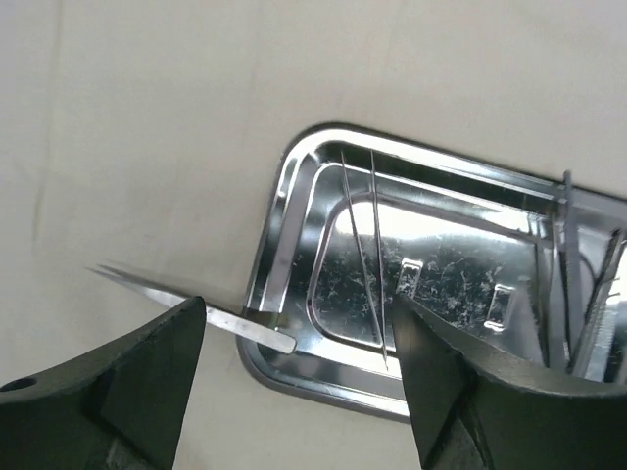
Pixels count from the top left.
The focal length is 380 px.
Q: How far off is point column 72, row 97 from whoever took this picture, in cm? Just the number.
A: 22.6
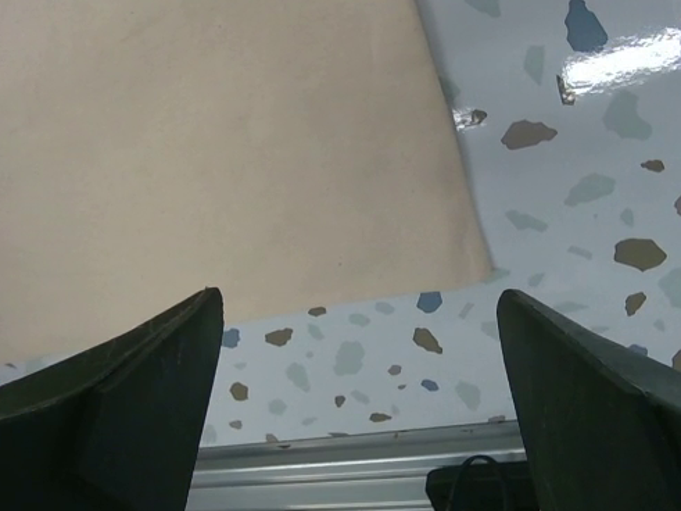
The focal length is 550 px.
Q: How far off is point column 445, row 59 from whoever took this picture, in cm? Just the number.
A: 20.7
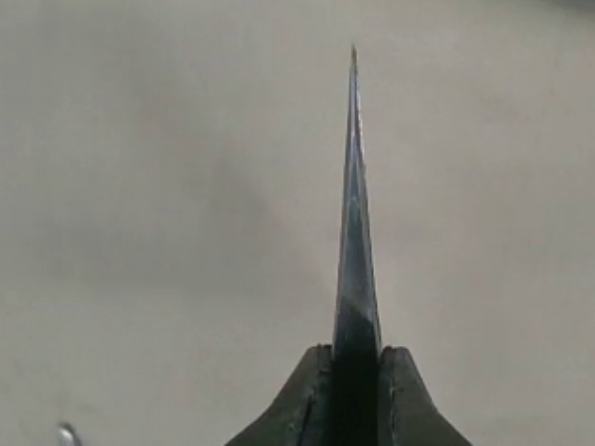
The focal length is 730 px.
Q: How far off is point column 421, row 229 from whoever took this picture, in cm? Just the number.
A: 20.5
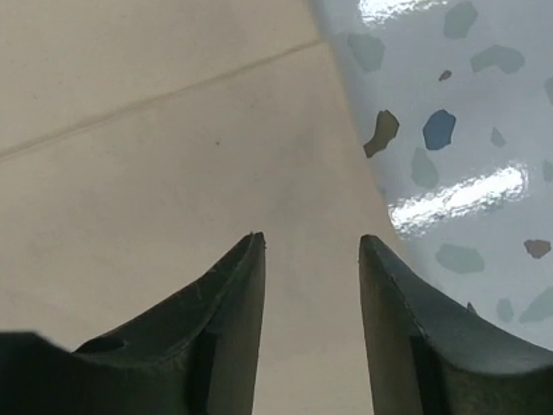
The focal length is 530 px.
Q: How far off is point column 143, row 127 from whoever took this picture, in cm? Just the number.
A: 20.4
